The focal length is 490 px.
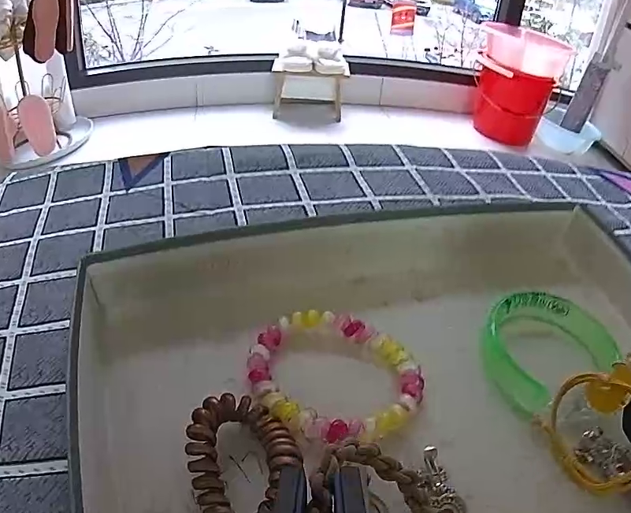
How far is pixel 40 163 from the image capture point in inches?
58.16

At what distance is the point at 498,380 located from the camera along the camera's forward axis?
0.20m

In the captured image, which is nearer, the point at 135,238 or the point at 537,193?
the point at 135,238

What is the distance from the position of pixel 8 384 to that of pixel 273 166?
0.733ft

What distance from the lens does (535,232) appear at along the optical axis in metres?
0.28

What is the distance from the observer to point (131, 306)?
215 mm

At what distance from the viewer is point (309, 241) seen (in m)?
0.23

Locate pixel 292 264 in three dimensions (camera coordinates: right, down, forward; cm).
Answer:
(-1.1, 0.4, 23.3)

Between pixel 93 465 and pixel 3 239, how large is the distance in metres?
0.20

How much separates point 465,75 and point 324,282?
1975 mm

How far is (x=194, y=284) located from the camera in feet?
0.73

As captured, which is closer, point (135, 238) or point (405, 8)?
point (135, 238)

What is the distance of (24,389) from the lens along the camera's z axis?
18.5 cm

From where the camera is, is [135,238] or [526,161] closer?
[135,238]

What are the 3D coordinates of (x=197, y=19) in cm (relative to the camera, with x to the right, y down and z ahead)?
(-45.7, -96.1, 173.6)

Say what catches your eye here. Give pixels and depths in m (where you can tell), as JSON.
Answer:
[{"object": "braided brown cord", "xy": [380, 495]}, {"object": "brown coil bracelet", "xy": [236, 448]}, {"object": "silver charm", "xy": [437, 495], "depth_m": 0.154}, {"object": "shallow cream tray", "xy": [157, 322], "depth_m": 0.215}]

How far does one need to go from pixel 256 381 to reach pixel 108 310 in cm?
8.2

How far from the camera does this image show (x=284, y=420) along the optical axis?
0.568 ft
